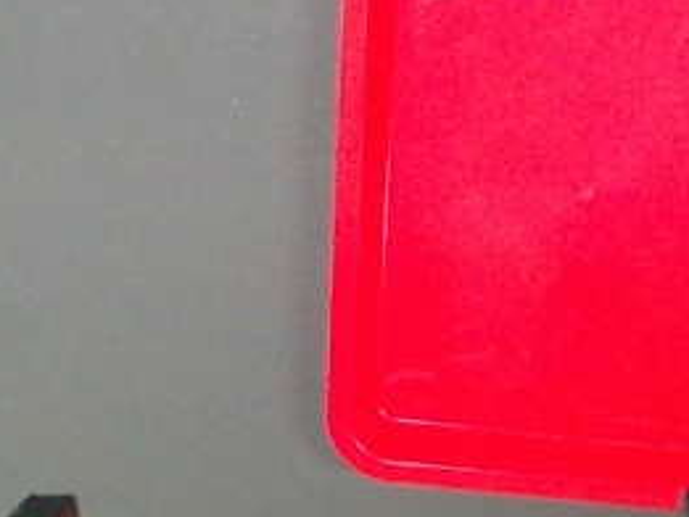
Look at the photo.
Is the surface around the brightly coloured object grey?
Yes, the surface is grey.
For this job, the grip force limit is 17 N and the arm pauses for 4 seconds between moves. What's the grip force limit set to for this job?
17 N
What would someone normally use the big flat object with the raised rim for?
It looks like a tray, which is normally used for holding or carrying things.
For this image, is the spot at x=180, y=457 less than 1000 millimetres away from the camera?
yep
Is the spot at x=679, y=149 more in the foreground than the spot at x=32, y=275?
yep
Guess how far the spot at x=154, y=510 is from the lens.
about 636 millimetres
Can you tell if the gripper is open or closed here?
No, there isn't enough of the gripper in view to tell whether it's open or closed.
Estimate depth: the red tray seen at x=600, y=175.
about 534 millimetres
